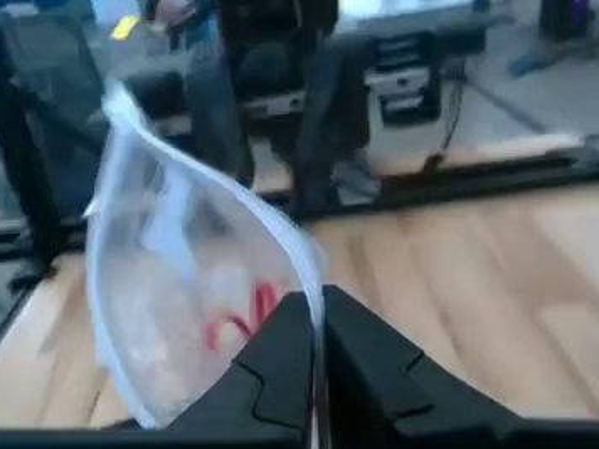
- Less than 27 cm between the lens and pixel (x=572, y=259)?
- nope
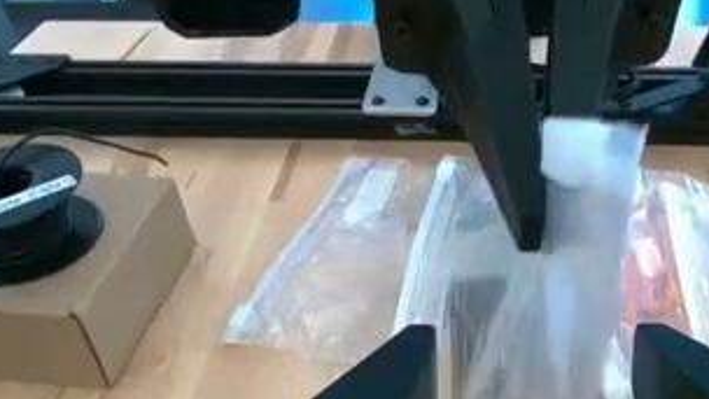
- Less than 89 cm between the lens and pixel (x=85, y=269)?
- yep
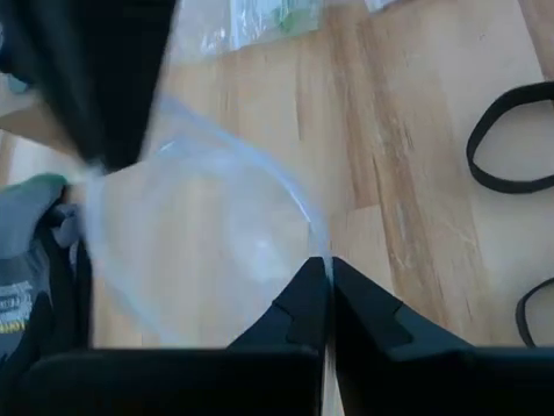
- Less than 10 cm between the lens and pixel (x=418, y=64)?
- nope
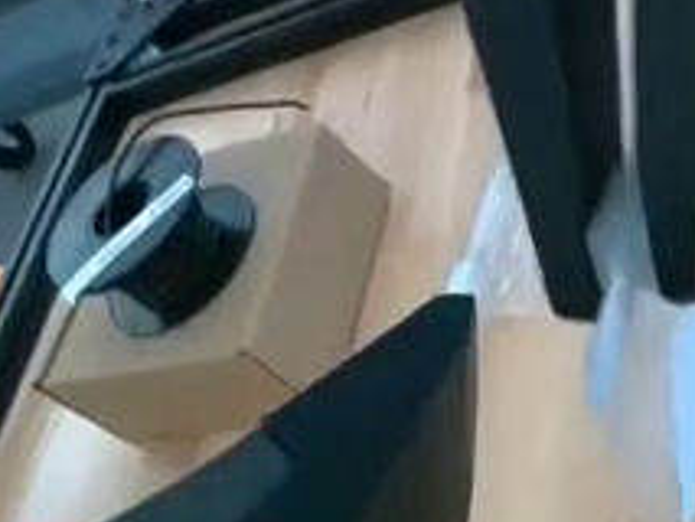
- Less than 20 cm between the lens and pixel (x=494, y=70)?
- yep
